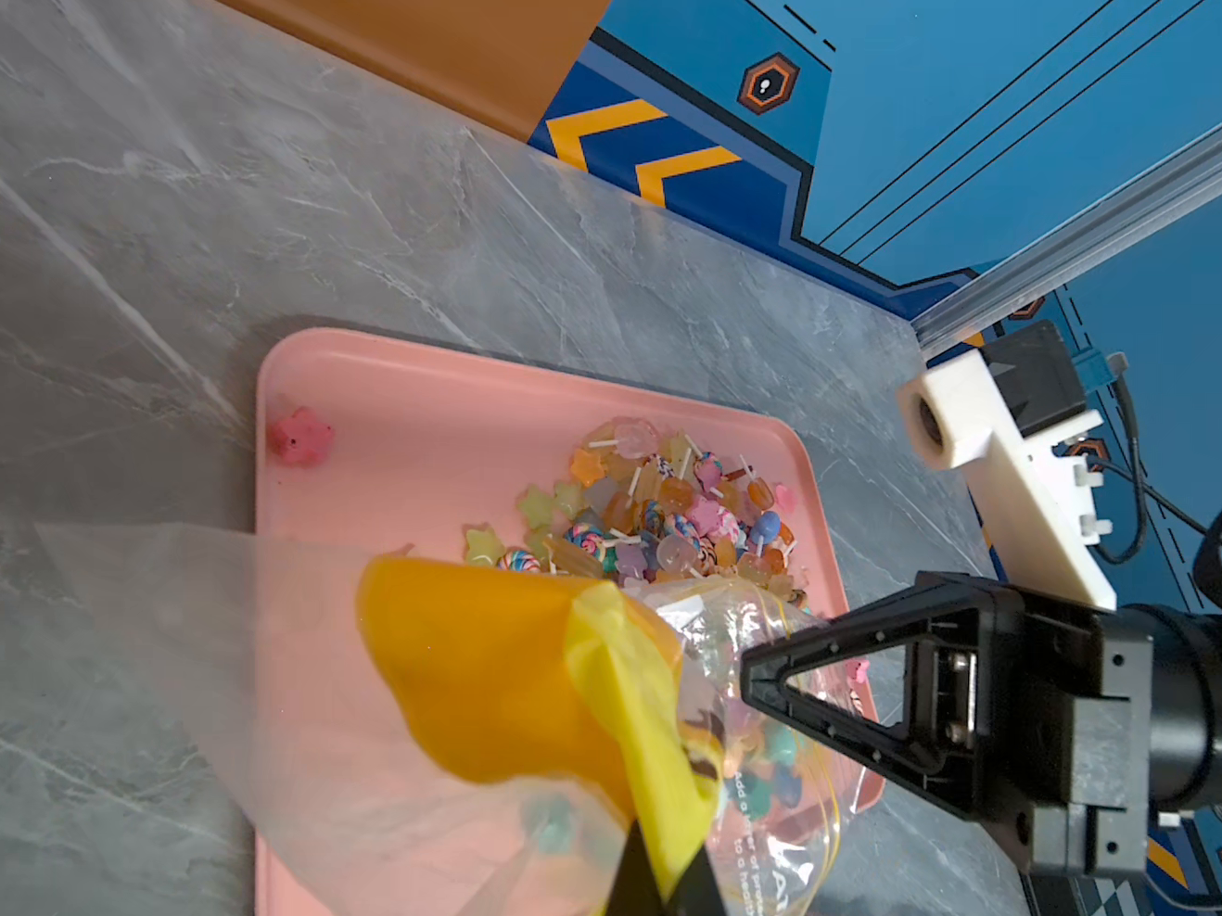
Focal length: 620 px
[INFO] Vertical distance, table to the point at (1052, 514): 224mm
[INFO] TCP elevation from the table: 201mm
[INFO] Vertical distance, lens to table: 285mm
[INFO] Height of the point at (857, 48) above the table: 163mm
